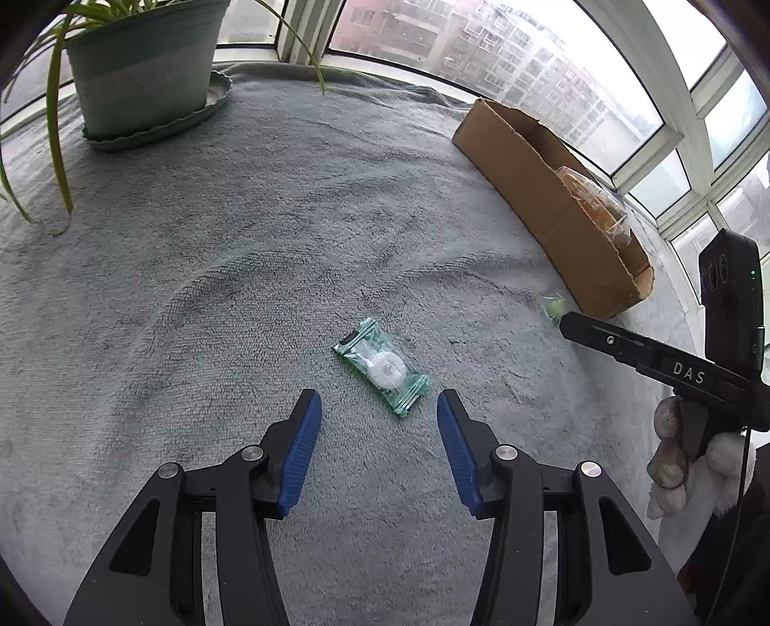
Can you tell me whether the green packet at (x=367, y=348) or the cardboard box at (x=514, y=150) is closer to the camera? The green packet
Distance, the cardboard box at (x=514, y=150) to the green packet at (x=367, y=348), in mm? About 229 millimetres
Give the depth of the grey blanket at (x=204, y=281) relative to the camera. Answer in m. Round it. About 0.12 metres
